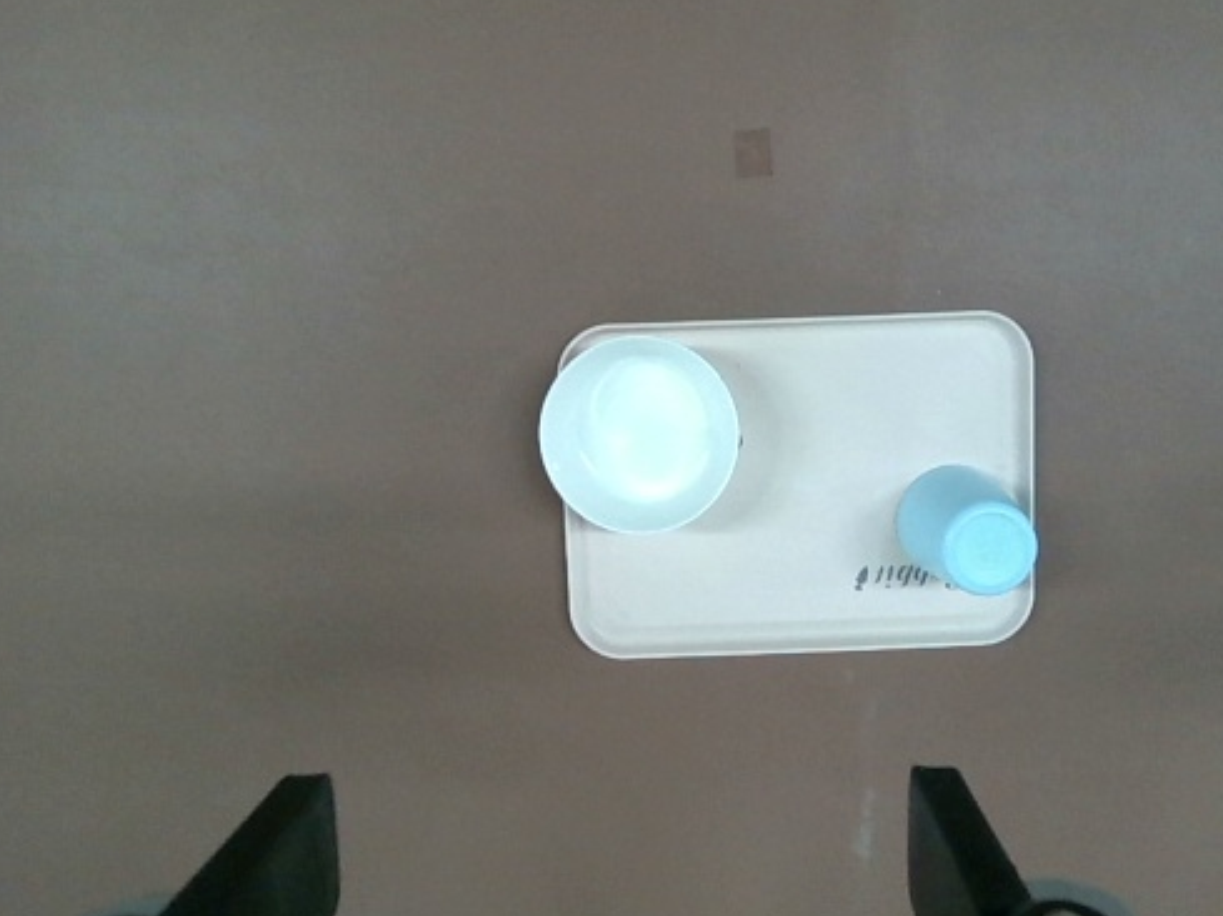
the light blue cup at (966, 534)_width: 66mm
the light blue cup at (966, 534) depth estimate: 553mm
